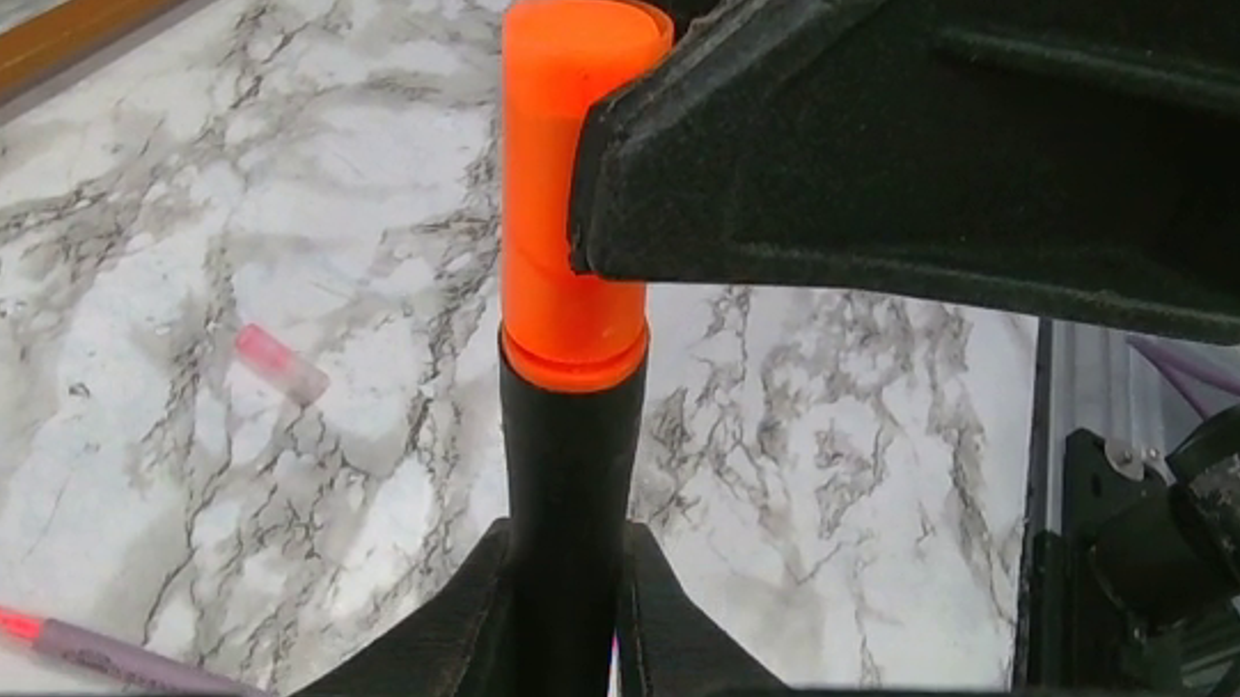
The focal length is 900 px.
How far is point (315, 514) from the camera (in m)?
0.346
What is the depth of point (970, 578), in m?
0.464
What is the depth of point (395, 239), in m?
0.435
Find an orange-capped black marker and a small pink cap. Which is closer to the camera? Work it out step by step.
Orange-capped black marker: pixel (574, 331), depth: about 9.1 cm
Small pink cap: pixel (264, 354), depth: about 37.0 cm
Depths: 9.1 < 37.0
Closer: orange-capped black marker
